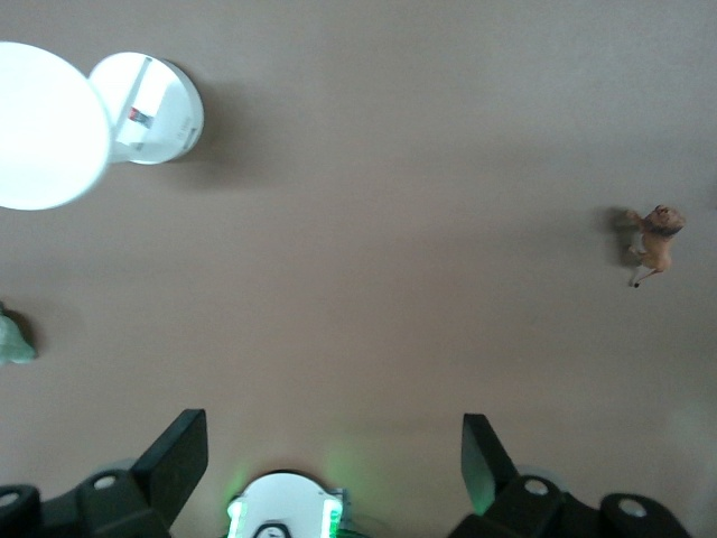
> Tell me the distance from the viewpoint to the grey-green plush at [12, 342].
590 millimetres
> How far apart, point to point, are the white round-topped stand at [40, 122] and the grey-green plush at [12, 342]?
424 millimetres
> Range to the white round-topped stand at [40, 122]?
311 millimetres
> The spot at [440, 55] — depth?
497 millimetres
